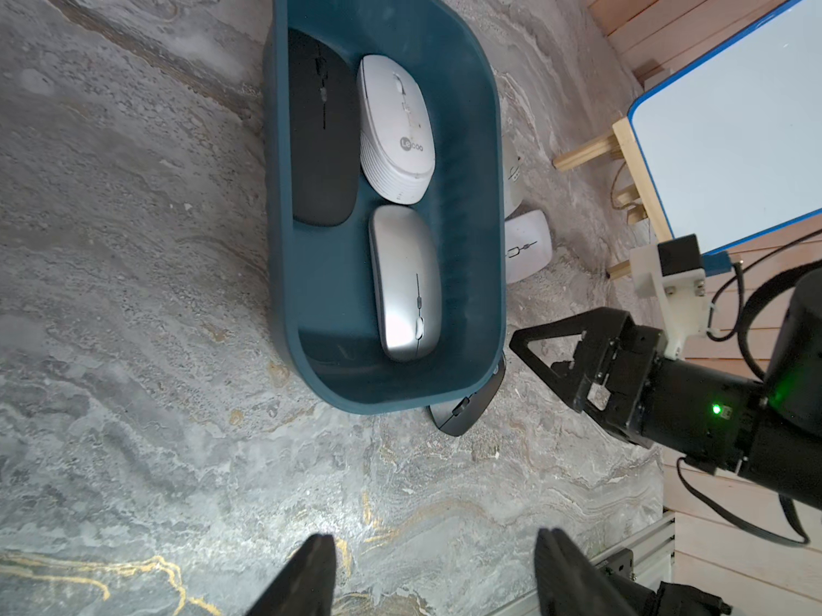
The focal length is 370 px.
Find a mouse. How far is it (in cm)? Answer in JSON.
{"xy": [407, 274], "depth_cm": 26.6}
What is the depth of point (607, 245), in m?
0.524
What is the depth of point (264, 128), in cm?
22.0
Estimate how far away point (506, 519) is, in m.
0.373
